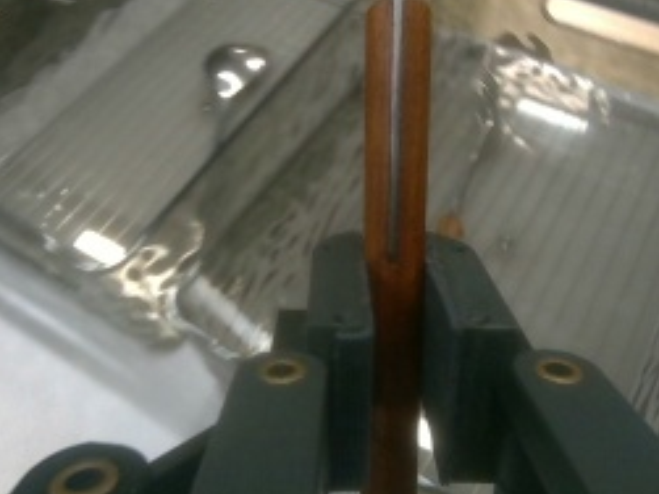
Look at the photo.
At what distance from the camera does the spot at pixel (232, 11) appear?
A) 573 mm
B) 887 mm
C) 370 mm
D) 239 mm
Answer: C)
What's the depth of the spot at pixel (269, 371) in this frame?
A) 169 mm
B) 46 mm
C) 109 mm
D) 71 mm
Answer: D)
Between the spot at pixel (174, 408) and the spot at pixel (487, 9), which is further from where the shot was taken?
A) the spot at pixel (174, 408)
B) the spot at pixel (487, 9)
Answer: B)
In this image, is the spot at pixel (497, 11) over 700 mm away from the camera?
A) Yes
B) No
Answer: B)
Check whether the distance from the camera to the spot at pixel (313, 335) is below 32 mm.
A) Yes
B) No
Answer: B)
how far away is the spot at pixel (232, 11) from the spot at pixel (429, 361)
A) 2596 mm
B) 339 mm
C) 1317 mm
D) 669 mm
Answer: B)
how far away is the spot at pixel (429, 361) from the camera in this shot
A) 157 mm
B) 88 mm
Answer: B)
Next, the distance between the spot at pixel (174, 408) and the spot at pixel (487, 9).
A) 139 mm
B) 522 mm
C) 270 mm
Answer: C)
